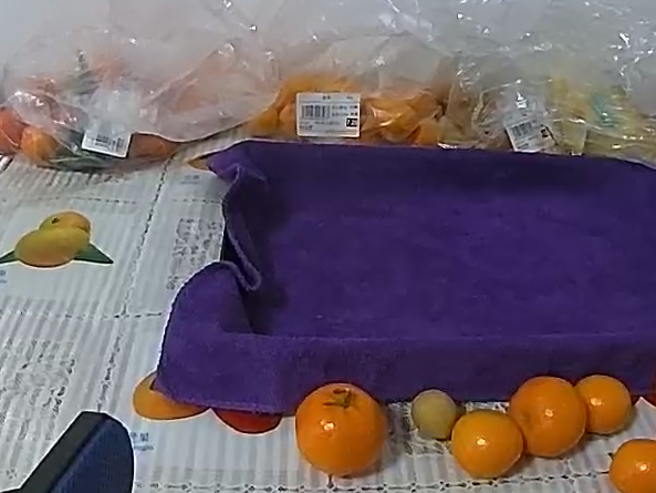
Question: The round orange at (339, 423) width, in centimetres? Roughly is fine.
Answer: 4 cm, roughly.

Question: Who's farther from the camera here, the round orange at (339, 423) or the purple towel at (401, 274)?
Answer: Probably the purple towel.

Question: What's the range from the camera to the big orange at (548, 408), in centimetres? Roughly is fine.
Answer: Its depth is about 33 cm.

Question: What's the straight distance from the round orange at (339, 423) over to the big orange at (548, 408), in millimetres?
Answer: Roughly 104 mm.

